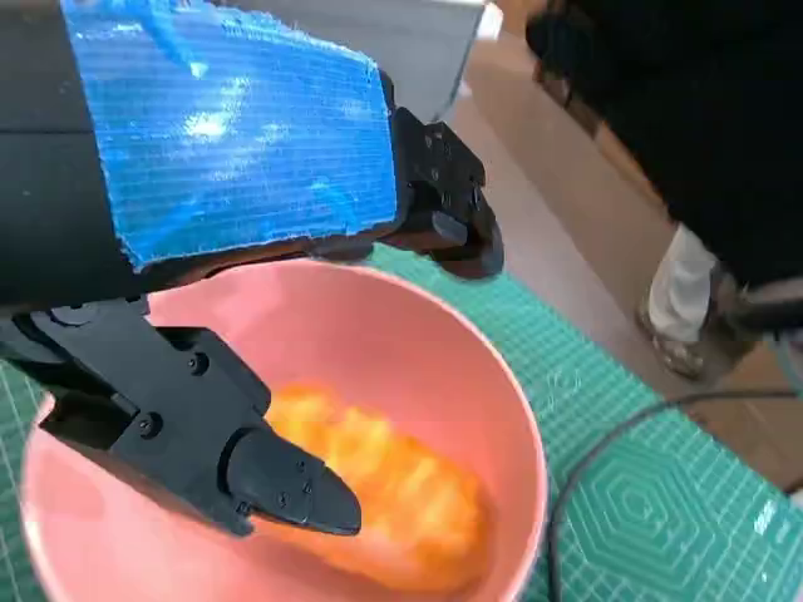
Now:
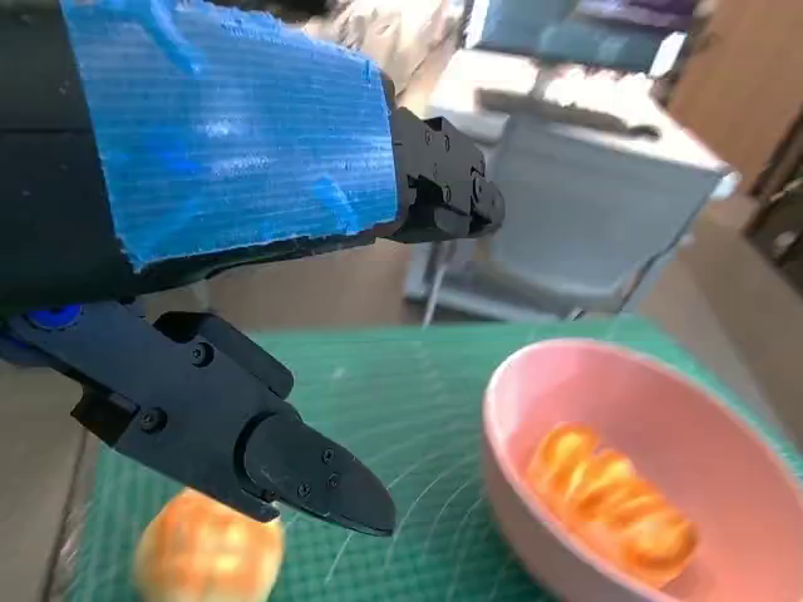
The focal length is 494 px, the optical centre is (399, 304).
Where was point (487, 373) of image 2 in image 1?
hidden
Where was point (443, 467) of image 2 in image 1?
hidden
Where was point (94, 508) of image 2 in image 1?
out of view
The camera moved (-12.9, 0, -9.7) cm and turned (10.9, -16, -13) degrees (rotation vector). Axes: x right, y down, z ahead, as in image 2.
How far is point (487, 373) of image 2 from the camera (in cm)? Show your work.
Same point in image 1: hidden, so can't triangulate
Estimated depth ≈ 46.0 cm
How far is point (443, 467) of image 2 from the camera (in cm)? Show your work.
Same point in image 1: hidden, so can't triangulate
Estimated depth ≈ 36.4 cm
